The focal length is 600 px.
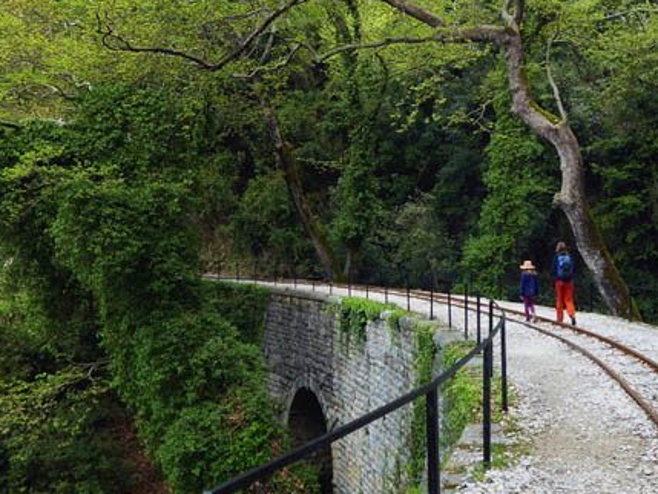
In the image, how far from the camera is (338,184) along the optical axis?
24773 millimetres

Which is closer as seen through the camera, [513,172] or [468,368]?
[468,368]

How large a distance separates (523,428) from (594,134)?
711 inches

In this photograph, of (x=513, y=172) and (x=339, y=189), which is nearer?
(x=513, y=172)

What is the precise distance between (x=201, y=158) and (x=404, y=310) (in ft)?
47.6

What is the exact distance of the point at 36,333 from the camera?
1624cm

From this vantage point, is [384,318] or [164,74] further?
[164,74]

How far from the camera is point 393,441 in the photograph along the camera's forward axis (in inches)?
427

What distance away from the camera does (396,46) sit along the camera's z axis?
18.6 metres

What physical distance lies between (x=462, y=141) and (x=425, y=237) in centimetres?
470

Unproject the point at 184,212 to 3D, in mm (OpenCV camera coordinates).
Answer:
(-3495, -896, 15345)

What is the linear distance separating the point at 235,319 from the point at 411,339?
10.2m

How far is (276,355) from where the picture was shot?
741 inches

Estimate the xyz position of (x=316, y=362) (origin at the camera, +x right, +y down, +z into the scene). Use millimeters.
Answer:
(-258, 3012, 16400)

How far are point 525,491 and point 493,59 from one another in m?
21.3

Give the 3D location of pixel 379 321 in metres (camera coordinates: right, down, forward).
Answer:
(1.10, 1.55, 12.85)

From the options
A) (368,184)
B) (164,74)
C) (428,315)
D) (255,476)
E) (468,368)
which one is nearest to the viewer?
(255,476)

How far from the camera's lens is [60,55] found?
17561 mm

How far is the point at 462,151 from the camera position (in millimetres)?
22926

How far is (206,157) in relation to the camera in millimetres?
25623

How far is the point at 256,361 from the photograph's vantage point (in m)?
14.0

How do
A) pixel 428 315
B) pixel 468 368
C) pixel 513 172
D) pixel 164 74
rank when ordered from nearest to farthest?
pixel 468 368 → pixel 428 315 → pixel 164 74 → pixel 513 172

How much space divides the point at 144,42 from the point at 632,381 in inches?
480
